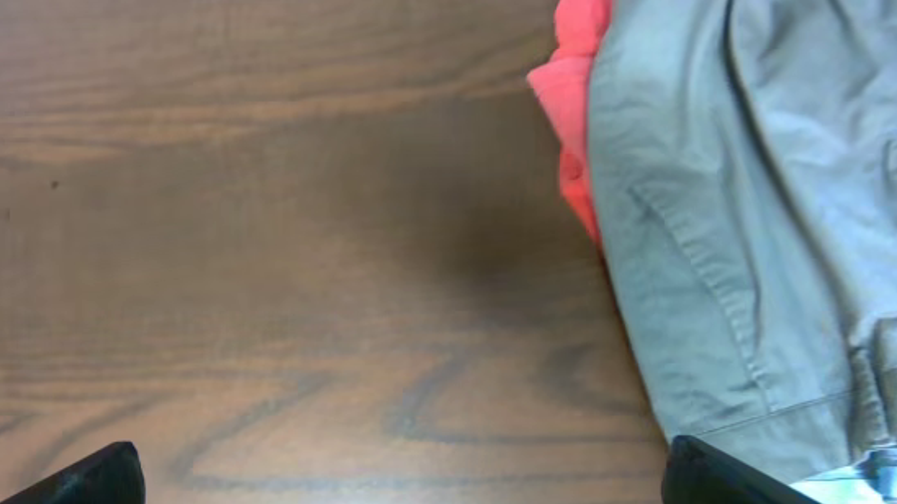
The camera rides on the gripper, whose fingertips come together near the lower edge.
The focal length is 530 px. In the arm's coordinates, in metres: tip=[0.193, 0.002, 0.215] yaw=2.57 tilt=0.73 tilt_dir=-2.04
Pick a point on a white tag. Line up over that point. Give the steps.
White tag: pixel (869, 485)
Where the gripper would land: (433, 461)
Error right in the image ≈ 0.230 m
Error up in the image ≈ -0.010 m
Image right, in the arm's axes = (cos(yaw), sin(yaw)) = (cos(2.57), sin(2.57)) = (-0.841, 0.541)
Image up, in the arm's axes = (-sin(yaw), cos(yaw)) = (-0.541, -0.841)
Move = error right * image right + error up * image up = 0.230 * (-0.841, 0.541) + (-0.010) * (-0.541, -0.841) = (-0.188, 0.133) m
Goal = tip + move = (0.193, 0.002) + (-0.188, 0.133) = (0.005, 0.135) m
Distance to move = sqrt((-0.188)^2 + 0.133^2) = 0.230 m
Lined up before the move (within 0.02 m)? 0.230 >= 0.02, so no
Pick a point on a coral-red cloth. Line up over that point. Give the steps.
Coral-red cloth: pixel (575, 95)
Where the gripper would land: (433, 461)
Error right in the image ≈ 0.095 m
Error up in the image ≈ 0.225 m
Image right, in the arm's axes = (cos(yaw), sin(yaw)) = (cos(2.57), sin(2.57)) = (-0.841, 0.541)
Image up, in the arm's axes = (-sin(yaw), cos(yaw)) = (-0.541, -0.841)
Move = error right * image right + error up * image up = 0.095 * (-0.841, 0.541) + 0.225 * (-0.541, -0.841) = (-0.202, -0.138) m
Goal = tip + move = (0.193, 0.002) + (-0.202, -0.138) = (-0.009, -0.136) m
Distance to move = sqrt((-0.202)^2 + (-0.138)^2) = 0.245 m
Lined up before the move (within 0.02 m)? 0.245 >= 0.02, so no
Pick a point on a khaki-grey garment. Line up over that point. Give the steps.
Khaki-grey garment: pixel (745, 210)
Where the gripper would land: (433, 461)
Error right in the image ≈ 0.184 m
Error up in the image ≈ 0.140 m
Image right, in the arm's axes = (cos(yaw), sin(yaw)) = (cos(2.57), sin(2.57)) = (-0.841, 0.541)
Image up, in the arm's axes = (-sin(yaw), cos(yaw)) = (-0.541, -0.841)
Move = error right * image right + error up * image up = 0.184 * (-0.841, 0.541) + 0.140 * (-0.541, -0.841) = (-0.230, -0.018) m
Goal = tip + move = (0.193, 0.002) + (-0.230, -0.018) = (-0.037, -0.016) m
Distance to move = sqrt((-0.230)^2 + (-0.018)^2) = 0.231 m
Lined up before the move (within 0.02 m)? 0.231 >= 0.02, so no
